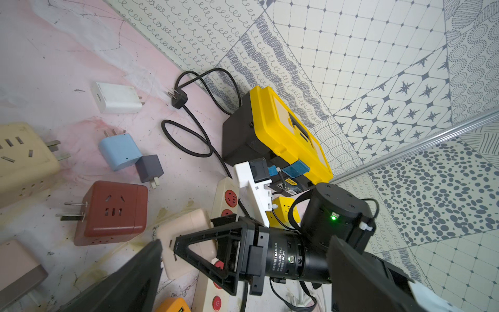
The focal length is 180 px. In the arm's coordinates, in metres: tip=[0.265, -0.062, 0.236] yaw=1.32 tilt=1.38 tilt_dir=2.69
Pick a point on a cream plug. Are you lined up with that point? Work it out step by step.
Cream plug: pixel (193, 222)
Spot straight below the gripper: (108, 304)
Offset right in the picture ≈ 0.031 m
Offset up in the picture ≈ 0.069 m
Picture right, in the arm's axes = (cos(yaw), sin(yaw)) = (cos(1.32), sin(1.32)) = (0.248, 0.969)
Picture up, in the arm's axes = (-sin(yaw), cos(yaw)) = (-0.969, 0.248)
Move = offset right × picture right + offset up × picture up = 0.031 × (0.248, 0.969) + 0.069 × (-0.969, 0.248) = (-0.059, 0.047) m
New position = tip + move = (0.265, -0.062) + (-0.059, 0.047) = (0.206, -0.015) m
Length of the move = √((-0.059)² + 0.047²) = 0.075 m
Lined up (within 0.02 m)? 0.075 ≥ 0.02, so no
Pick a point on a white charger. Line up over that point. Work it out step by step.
White charger: pixel (116, 97)
Spot straight below the gripper: (108, 304)
Offset right in the picture ≈ -0.129 m (measured in the arm's xy plane; from this camera angle, the point appears right of the landing spot)
Offset up in the picture ≈ 0.238 m
Picture right, in the arm's axes = (cos(yaw), sin(yaw)) = (cos(1.32), sin(1.32)) = (0.248, 0.969)
Picture up, in the arm's axes = (-sin(yaw), cos(yaw)) = (-0.969, 0.248)
Move = offset right × picture right + offset up × picture up = -0.129 × (0.248, 0.969) + 0.238 × (-0.969, 0.248) = (-0.263, -0.066) m
New position = tip + move = (0.265, -0.062) + (-0.263, -0.066) = (0.002, -0.128) m
Length of the move = √((-0.263)² + (-0.066)²) = 0.271 m
Lined up before the move (within 0.02 m)? 0.271 ≥ 0.02, so no
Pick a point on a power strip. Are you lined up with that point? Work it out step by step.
Power strip: pixel (229, 198)
Spot straight below the gripper: (108, 304)
Offset right in the picture ≈ 0.136 m
Offset up in the picture ≈ 0.179 m
Picture right, in the arm's axes = (cos(yaw), sin(yaw)) = (cos(1.32), sin(1.32)) = (0.248, 0.969)
Picture up, in the arm's axes = (-sin(yaw), cos(yaw)) = (-0.969, 0.248)
Move = offset right × picture right + offset up × picture up = 0.136 × (0.248, 0.969) + 0.179 × (-0.969, 0.248) = (-0.140, 0.176) m
New position = tip + move = (0.265, -0.062) + (-0.140, 0.176) = (0.125, 0.114) m
Length of the move = √((-0.140)² + 0.176²) = 0.225 m
Lined up (within 0.02 m)? 0.225 ≥ 0.02, so no
